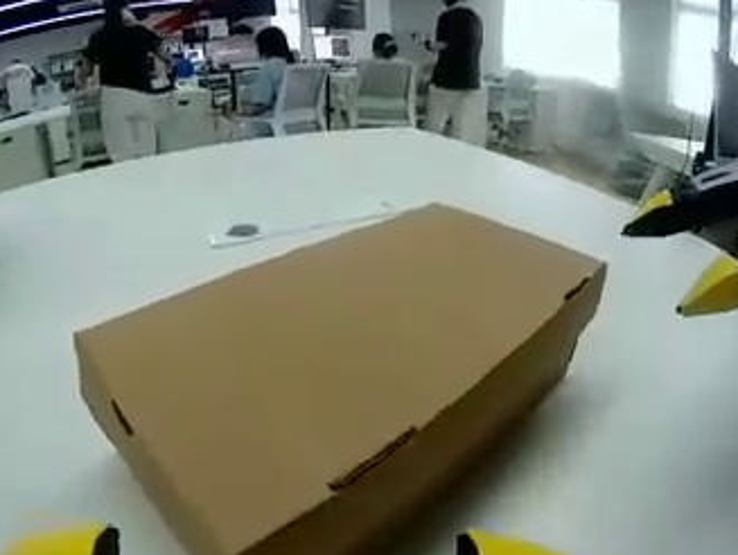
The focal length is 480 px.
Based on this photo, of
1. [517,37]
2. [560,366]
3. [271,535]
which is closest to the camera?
[271,535]

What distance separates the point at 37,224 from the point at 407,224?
0.602 meters

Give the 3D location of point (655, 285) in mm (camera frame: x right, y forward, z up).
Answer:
(353, 506, -2)

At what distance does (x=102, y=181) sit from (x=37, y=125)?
7.577 ft

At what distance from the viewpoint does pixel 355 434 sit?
16.3 centimetres

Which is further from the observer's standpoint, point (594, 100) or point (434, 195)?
point (594, 100)

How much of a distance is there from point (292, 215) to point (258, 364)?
0.449m

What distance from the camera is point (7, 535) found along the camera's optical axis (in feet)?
0.584

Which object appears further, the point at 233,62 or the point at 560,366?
the point at 233,62

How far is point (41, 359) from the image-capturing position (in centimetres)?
32.3

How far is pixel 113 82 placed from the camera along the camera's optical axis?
227.8 centimetres

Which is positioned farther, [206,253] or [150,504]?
[206,253]

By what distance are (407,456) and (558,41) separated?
5.237 metres

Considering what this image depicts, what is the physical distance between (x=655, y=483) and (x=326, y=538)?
0.754ft

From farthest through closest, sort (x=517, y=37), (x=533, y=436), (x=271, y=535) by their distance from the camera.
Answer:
1. (x=517, y=37)
2. (x=533, y=436)
3. (x=271, y=535)

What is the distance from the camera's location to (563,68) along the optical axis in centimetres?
431.2

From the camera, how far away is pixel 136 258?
497mm

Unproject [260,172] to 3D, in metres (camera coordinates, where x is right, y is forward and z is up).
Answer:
(-0.190, 0.824, 0.190)

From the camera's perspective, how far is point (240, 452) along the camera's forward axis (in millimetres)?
151

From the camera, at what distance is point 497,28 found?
477.8cm

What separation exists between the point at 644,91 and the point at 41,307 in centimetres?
476.5

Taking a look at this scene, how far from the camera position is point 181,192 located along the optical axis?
71.8 centimetres

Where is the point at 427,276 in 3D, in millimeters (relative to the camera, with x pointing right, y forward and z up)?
(34, 275, 1)
